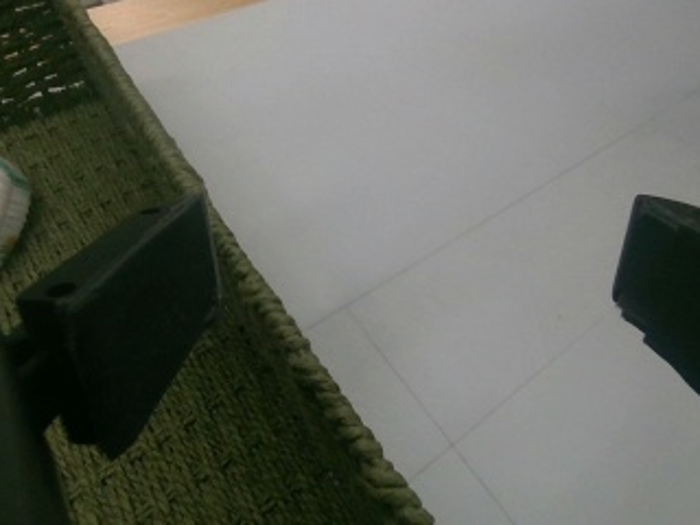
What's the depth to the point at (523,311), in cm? 26.6 centimetres.
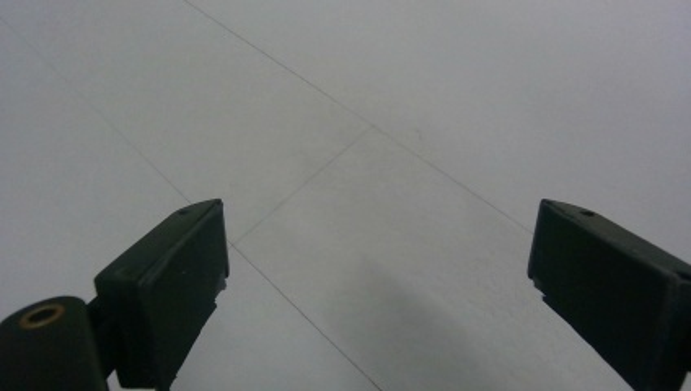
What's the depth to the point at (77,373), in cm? 4.9 centimetres.
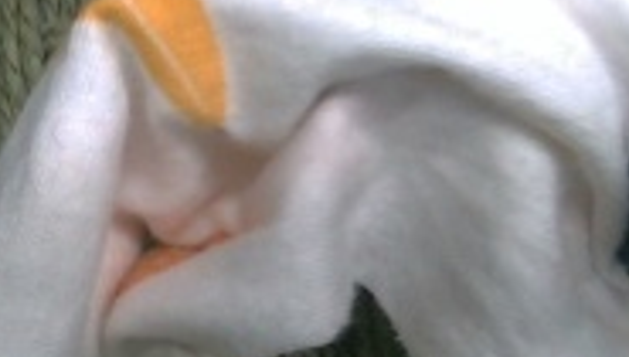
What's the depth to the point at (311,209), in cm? 7.6 centimetres.
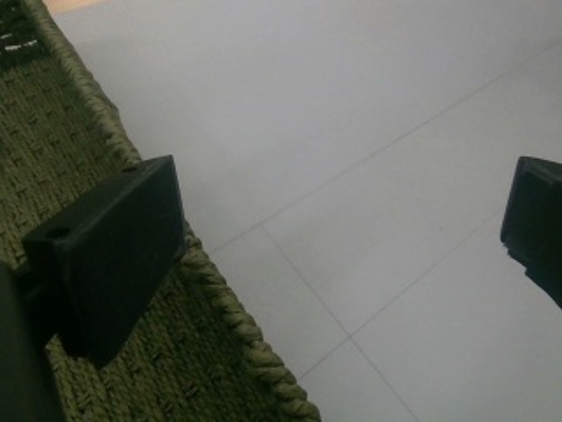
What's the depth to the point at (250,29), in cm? 36.9 centimetres.
